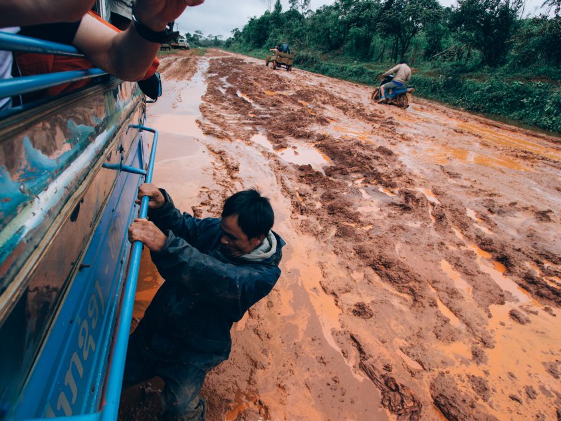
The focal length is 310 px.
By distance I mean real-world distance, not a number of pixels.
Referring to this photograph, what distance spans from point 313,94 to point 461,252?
8647 millimetres

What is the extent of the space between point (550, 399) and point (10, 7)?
3.15 meters

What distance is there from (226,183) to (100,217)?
288 cm

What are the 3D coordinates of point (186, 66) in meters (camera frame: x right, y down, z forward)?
(-4.94, -7.50, 15.93)

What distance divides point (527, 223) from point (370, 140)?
331cm

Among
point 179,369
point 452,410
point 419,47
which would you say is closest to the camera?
point 179,369

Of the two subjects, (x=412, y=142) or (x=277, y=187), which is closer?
(x=277, y=187)

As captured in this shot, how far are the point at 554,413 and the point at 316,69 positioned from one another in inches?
984

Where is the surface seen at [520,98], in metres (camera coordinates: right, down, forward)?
(8.84, -4.15, 12.22)

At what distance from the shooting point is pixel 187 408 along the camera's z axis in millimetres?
1350

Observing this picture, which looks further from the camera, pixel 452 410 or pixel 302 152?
pixel 302 152

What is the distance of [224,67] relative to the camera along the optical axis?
1635 centimetres

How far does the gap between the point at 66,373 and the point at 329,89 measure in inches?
527

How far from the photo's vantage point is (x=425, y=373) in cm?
215

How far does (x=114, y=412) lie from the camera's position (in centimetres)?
79

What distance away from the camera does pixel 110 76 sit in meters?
1.83

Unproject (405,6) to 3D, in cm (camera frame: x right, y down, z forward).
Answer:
(805, -1328, 2108)

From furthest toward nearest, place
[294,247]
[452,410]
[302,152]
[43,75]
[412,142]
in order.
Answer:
[412,142]
[302,152]
[294,247]
[452,410]
[43,75]

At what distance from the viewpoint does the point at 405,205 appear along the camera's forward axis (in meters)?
4.19

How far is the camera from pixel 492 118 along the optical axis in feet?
39.8

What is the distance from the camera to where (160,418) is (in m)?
1.40

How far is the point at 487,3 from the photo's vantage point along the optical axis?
53.3ft
